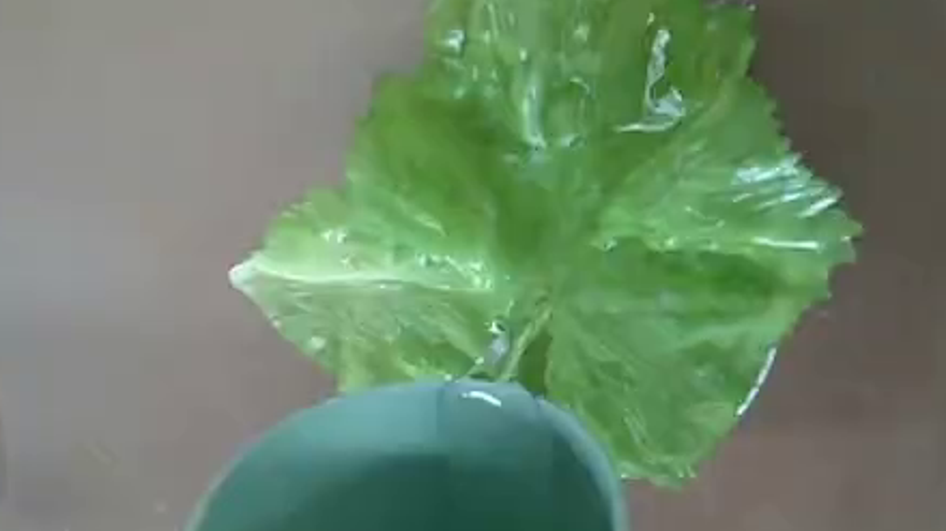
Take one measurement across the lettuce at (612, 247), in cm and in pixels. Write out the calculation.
Physical span ≈ 11.2 cm
Edge pixels: (382, 78), (768, 362)
Span in pixels = sqrt((768 - 382)^2 + (362 - 78)^2) = 479 px
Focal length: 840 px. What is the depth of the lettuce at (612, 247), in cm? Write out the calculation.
Depth = focal length * physical span / span in pixels = 840 * 11.2 / 479 = 19.6 cm
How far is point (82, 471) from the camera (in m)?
0.48
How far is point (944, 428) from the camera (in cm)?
22.4
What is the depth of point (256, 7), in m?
0.28
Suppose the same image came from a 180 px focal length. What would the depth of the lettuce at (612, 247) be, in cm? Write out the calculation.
Depth = focal length * physical span / span in pixels = 180 * 11.2 / 479 = 4.2 cm
